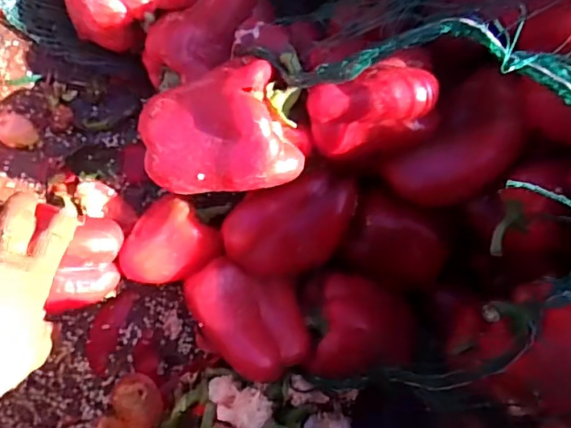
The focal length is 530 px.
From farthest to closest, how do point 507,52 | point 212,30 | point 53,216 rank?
point 212,30
point 53,216
point 507,52

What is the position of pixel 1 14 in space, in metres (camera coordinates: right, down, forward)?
(-0.286, -0.201, 0.533)

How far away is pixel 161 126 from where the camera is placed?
39.0 centimetres

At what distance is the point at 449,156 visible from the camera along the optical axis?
0.407 meters

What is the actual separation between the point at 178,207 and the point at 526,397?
31.0cm

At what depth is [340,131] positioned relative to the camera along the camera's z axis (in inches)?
14.71

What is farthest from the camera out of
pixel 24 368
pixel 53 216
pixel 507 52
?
pixel 53 216

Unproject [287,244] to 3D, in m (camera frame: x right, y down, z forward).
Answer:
(0.002, 0.025, 0.444)

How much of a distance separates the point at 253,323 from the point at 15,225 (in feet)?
0.662

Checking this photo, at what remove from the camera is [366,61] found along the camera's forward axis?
33.4 cm

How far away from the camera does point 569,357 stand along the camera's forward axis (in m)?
0.338

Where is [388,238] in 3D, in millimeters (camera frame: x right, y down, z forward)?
(90, 22, 467)

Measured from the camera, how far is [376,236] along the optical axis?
46.4cm

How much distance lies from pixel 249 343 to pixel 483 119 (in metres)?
0.255

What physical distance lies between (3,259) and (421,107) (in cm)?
30.9

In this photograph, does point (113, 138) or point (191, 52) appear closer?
point (191, 52)

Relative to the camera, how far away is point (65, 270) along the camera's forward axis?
1.491 feet

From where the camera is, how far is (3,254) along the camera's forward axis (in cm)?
37.5

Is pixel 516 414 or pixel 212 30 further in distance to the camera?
pixel 212 30

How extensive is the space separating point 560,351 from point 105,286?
36.8cm

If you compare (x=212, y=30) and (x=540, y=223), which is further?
(x=212, y=30)

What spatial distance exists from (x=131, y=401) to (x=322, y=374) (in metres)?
0.187

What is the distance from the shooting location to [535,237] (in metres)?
0.379
